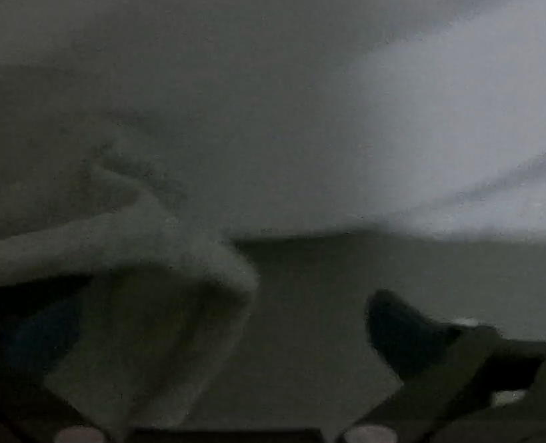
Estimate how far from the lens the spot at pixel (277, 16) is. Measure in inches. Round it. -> 7
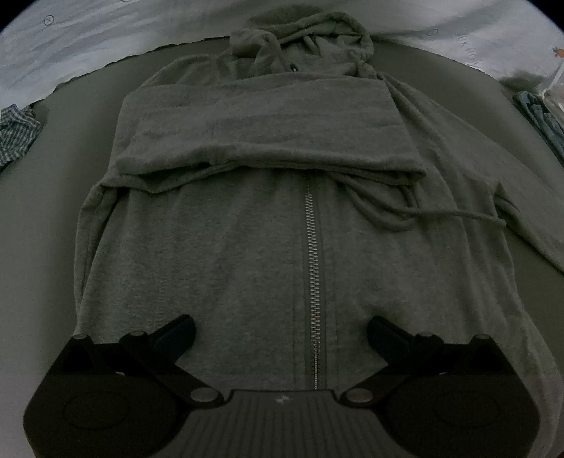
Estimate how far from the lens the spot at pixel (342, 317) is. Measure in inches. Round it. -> 6
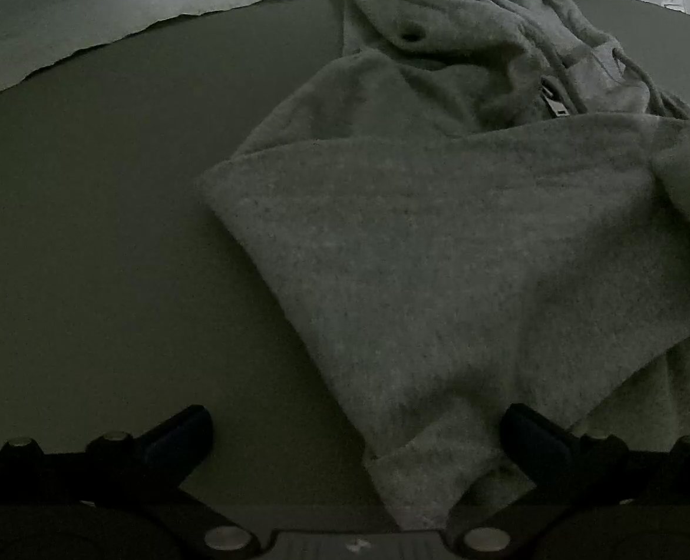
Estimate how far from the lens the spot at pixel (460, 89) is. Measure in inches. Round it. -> 9
